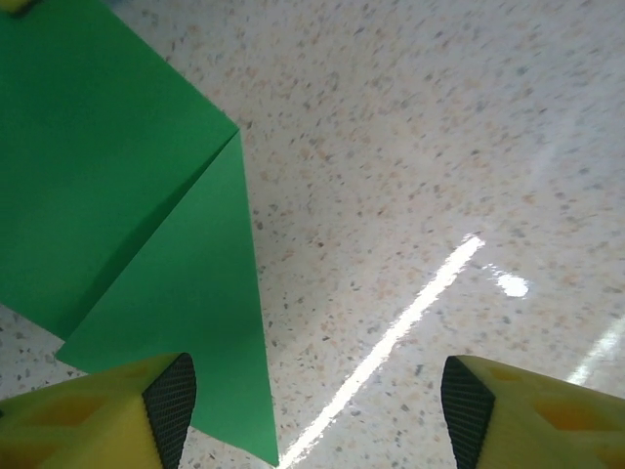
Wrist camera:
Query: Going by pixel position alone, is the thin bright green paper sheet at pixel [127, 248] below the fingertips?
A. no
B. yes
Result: A. no
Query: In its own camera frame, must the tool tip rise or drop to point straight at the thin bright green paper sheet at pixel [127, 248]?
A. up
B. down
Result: A. up
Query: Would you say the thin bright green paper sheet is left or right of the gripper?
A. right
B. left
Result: B. left
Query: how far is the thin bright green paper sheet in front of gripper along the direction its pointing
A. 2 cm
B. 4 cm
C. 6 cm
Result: B. 4 cm
